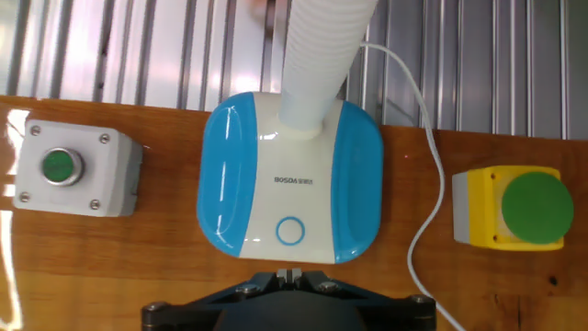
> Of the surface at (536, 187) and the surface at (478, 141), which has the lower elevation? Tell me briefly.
Of the surface at (536, 187) and the surface at (478, 141), the surface at (478, 141) is lower.
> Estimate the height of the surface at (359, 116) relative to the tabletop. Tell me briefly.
The surface at (359, 116) is 27 mm above the tabletop.
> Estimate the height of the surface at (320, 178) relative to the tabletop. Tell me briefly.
Relative to the tabletop, the height of the surface at (320, 178) is 35 mm.
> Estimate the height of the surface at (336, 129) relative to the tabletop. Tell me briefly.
Relative to the tabletop, the height of the surface at (336, 129) is 34 mm.
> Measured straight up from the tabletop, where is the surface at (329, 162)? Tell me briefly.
Relative to the tabletop, the height of the surface at (329, 162) is 35 mm.
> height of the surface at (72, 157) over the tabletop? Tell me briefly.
Relative to the tabletop, the height of the surface at (72, 157) is 83 mm.
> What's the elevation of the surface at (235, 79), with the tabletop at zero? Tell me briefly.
Relative to the tabletop, the height of the surface at (235, 79) is 0 mm.
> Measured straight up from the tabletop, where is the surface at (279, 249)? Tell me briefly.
The surface at (279, 249) is 26 mm above the tabletop.
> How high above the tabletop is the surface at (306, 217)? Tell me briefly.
The surface at (306, 217) is 32 mm above the tabletop.
